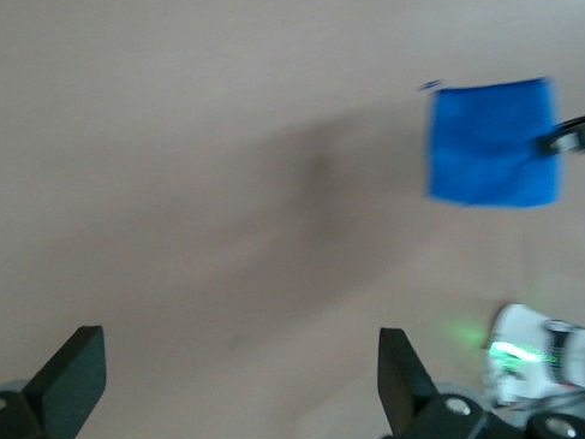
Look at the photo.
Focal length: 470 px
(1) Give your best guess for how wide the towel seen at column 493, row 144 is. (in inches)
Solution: My estimate is 4.7 inches.
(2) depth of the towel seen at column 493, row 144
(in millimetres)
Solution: The camera is 537 millimetres from the towel seen at column 493, row 144.
